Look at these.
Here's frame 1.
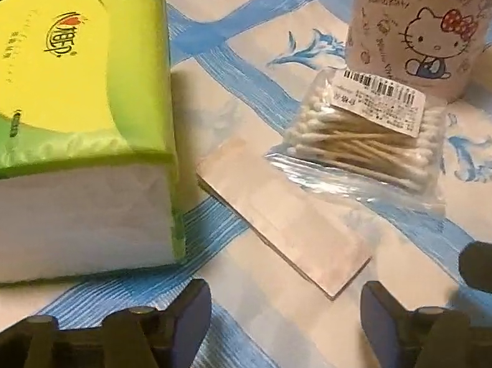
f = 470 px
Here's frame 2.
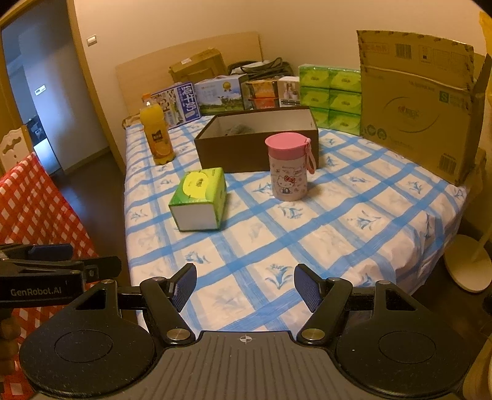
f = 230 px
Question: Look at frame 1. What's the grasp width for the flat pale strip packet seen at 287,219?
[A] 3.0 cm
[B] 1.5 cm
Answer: A

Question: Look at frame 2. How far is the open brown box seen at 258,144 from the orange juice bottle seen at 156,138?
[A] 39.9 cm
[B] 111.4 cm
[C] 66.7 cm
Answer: A

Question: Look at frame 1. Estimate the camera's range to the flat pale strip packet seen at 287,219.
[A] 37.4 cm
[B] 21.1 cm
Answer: B

